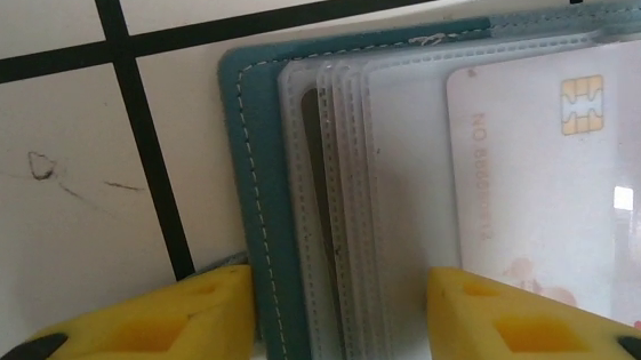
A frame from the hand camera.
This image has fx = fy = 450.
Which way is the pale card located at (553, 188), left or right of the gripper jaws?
It's right for the pale card located at (553, 188).
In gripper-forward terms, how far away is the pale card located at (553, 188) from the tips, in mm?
About 12 mm.
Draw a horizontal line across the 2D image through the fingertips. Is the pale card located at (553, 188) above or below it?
In the 2D image, the pale card located at (553, 188) is above the fingertips.
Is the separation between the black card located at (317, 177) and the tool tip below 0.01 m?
no
